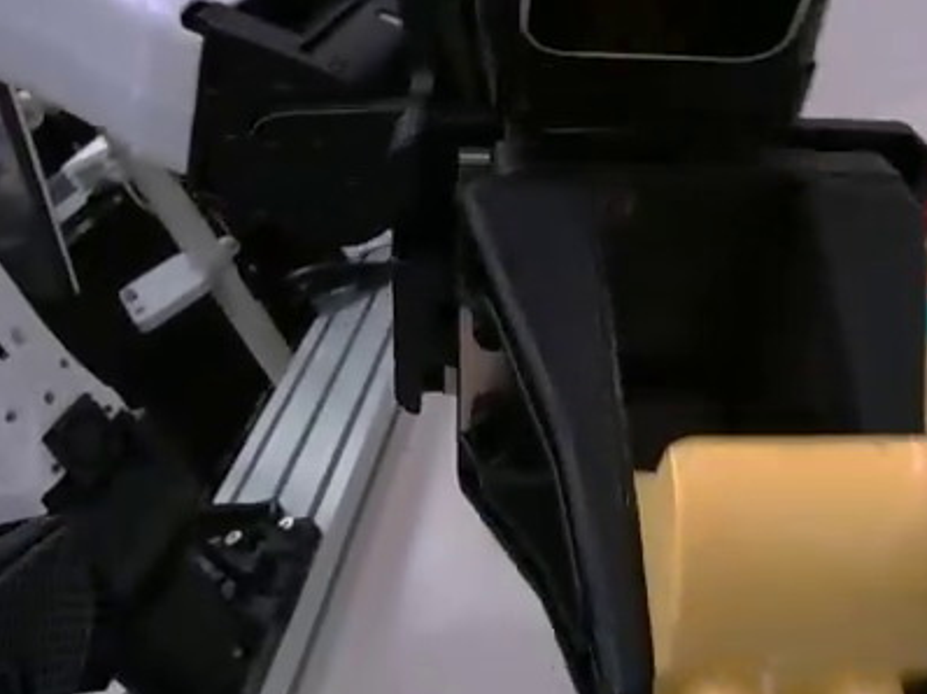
What's the spacing between the jaw tips and the yellow block? Reply in plain English.
The gap between the jaw tips and the yellow block is about 28 mm.
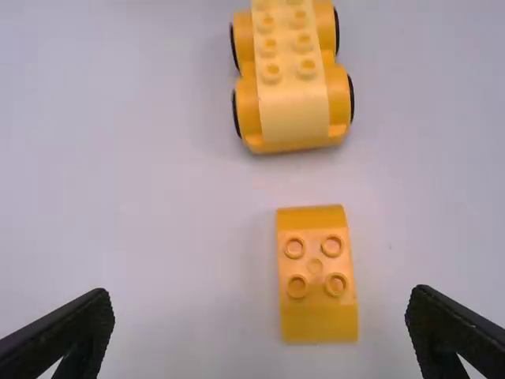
What's the spacing between the jaw tips and the block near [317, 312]? Reply in plain English.
The gap between the jaw tips and the block is about 39 mm.
